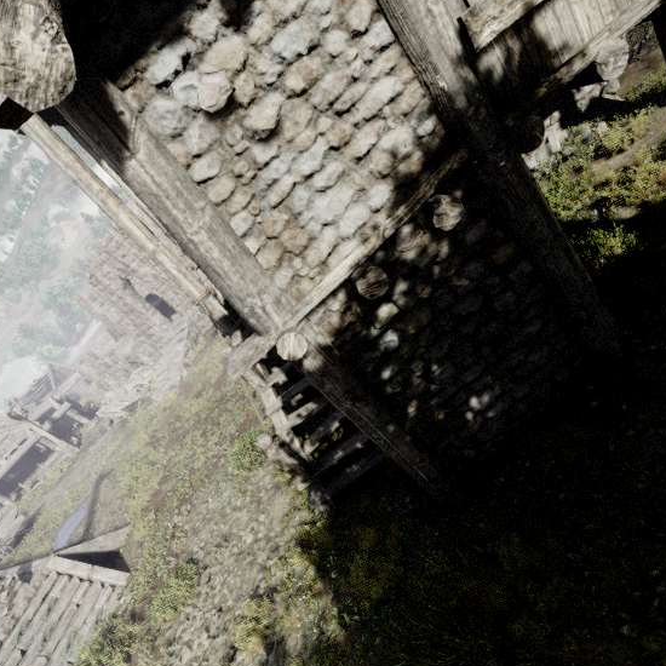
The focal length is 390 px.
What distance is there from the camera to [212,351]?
69.0 feet

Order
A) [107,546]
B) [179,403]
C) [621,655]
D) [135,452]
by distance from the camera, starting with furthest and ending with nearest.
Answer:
[179,403], [135,452], [107,546], [621,655]

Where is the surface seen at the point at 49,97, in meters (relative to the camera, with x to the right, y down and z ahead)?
(-1.89, -1.56, 2.66)

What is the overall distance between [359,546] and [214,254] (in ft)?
16.7

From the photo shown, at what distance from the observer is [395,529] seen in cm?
546

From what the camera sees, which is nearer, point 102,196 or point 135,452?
point 102,196

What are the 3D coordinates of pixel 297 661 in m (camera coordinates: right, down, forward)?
(-0.51, 4.66, 5.24)

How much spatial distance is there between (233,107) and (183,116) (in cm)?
43

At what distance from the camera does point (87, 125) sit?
3.21 metres

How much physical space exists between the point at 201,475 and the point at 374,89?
11.1 metres

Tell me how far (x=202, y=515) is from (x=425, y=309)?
28.8 ft

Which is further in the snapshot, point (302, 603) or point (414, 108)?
point (302, 603)

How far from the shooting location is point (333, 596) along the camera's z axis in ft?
18.9

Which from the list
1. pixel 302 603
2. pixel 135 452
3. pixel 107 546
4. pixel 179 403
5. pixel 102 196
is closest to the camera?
pixel 302 603

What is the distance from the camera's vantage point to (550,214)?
4058 millimetres

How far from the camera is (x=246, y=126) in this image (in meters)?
3.51

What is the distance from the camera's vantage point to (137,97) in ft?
10.9

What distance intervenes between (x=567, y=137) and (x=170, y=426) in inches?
711

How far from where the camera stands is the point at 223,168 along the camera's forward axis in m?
3.59

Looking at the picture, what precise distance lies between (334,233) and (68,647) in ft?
39.1

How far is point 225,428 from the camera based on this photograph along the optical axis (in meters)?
12.7

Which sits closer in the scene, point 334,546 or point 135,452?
point 334,546

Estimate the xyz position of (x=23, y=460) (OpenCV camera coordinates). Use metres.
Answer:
(-22.66, 9.40, 27.83)
